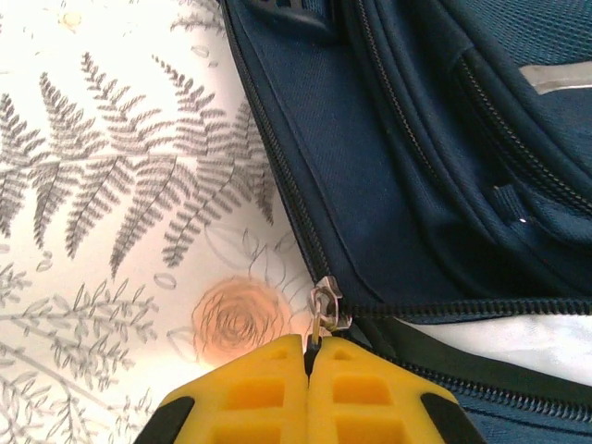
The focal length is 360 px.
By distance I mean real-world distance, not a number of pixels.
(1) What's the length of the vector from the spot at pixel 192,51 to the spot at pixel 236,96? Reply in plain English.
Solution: About 3.1 centimetres apart.
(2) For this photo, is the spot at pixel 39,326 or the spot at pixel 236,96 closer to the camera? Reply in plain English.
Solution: Going with the spot at pixel 39,326.
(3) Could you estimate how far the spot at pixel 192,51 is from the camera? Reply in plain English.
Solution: It's roughly 17.2 centimetres from the lens.
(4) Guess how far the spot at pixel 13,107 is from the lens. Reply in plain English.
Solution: Its depth is about 15.1 centimetres.
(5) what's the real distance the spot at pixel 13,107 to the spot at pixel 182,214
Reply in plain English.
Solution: Close to 8.5 centimetres.
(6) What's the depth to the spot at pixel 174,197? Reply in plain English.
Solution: Its depth is about 15.5 centimetres.
